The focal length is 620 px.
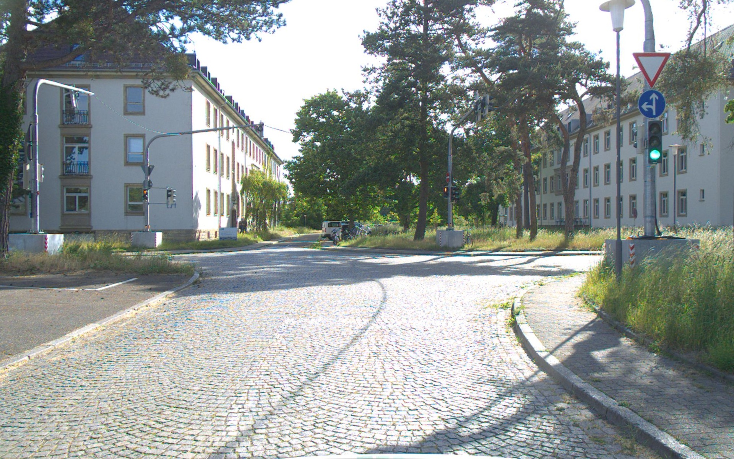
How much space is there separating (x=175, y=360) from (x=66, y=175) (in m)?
43.3

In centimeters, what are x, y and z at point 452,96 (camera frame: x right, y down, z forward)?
(465, -721, 3604)

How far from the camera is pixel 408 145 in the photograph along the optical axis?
39279 millimetres

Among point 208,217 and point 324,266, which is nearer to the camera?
point 324,266

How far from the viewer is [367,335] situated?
852cm

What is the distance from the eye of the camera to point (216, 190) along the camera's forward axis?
53875mm

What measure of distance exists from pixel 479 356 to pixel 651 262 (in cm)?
549

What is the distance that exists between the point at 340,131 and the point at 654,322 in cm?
4769

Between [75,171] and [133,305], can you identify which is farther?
[75,171]

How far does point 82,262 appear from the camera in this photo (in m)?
19.3

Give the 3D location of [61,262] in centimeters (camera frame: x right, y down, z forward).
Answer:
(-972, 109, 1927)

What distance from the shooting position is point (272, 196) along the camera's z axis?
64.2m

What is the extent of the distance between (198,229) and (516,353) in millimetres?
42099

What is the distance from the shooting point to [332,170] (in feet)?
171

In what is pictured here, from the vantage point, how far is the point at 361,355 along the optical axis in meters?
7.39

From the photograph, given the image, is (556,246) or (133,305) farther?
(556,246)

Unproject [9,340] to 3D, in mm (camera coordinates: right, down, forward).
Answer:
(-4939, 1487, 8388)

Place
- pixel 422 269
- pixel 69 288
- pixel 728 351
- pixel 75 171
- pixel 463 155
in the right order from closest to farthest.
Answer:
pixel 728 351 → pixel 69 288 → pixel 422 269 → pixel 463 155 → pixel 75 171

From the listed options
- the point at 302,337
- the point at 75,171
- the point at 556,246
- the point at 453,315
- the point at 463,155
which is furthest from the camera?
the point at 75,171

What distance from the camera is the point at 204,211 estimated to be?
1930 inches

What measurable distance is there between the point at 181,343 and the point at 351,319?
9.12ft

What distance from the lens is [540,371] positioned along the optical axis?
6.82m

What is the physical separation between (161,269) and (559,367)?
1381cm
